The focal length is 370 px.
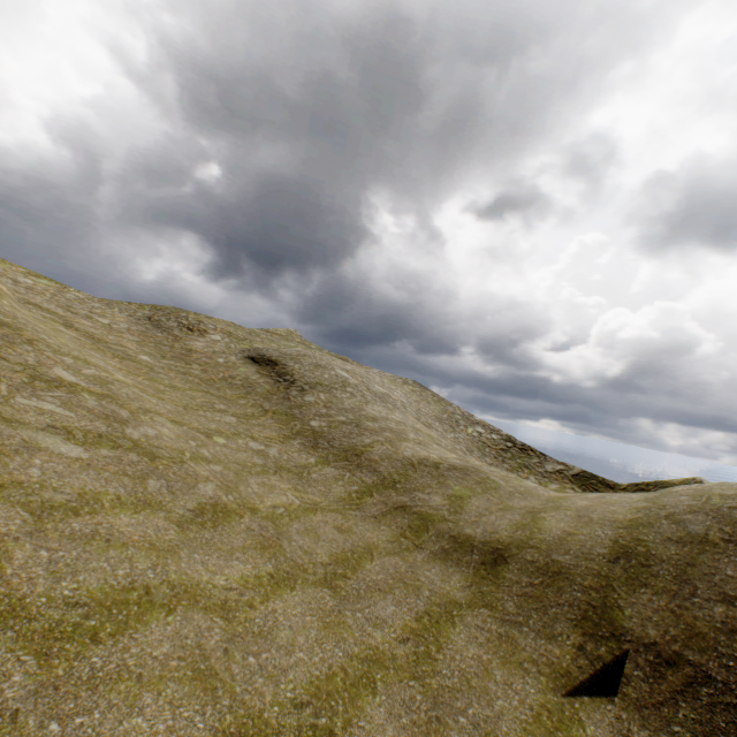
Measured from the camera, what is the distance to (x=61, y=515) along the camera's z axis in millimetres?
8047

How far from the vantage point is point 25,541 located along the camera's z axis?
23.1 ft

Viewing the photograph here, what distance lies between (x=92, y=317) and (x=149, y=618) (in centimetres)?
2905

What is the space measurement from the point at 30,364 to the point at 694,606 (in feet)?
69.0

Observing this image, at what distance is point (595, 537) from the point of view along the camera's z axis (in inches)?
480

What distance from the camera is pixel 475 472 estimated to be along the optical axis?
18.7 m

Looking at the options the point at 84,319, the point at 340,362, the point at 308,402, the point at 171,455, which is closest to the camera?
the point at 171,455

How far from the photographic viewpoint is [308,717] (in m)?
6.44

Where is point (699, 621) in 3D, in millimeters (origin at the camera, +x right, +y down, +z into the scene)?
(8058, 6152, 8969)

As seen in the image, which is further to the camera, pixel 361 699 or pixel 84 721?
pixel 361 699

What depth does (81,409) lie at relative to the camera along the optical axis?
12266 mm

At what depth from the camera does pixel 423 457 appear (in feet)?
64.2

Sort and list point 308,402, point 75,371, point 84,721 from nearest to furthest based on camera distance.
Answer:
1. point 84,721
2. point 75,371
3. point 308,402

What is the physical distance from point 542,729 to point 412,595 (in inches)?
151

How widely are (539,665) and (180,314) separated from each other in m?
42.3

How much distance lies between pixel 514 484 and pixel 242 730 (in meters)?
15.6

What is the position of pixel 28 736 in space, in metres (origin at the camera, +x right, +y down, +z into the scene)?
(-4.42, 4.78, 4.79)

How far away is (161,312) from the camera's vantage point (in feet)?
132

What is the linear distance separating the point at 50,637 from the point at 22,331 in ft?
43.2

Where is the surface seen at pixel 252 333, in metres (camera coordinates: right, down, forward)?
(-15.68, -4.76, 49.94)

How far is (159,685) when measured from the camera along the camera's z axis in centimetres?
600

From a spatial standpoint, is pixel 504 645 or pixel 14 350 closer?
pixel 504 645

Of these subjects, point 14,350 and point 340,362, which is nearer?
point 14,350
